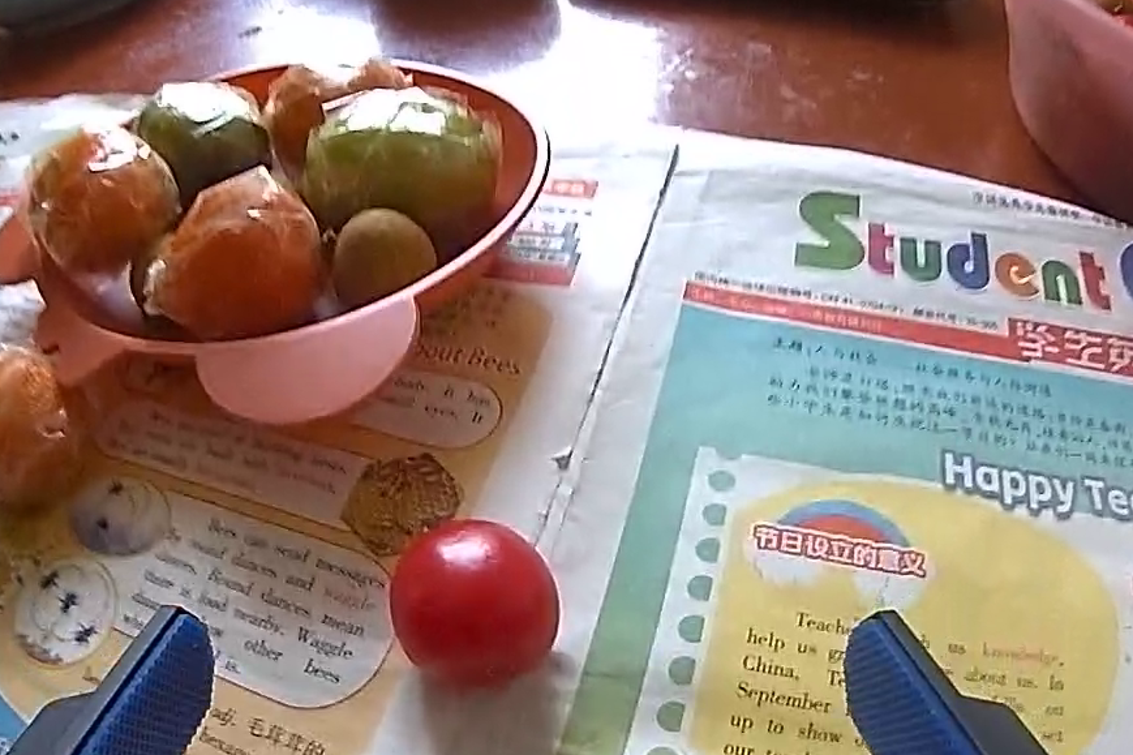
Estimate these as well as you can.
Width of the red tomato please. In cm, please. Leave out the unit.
2.8
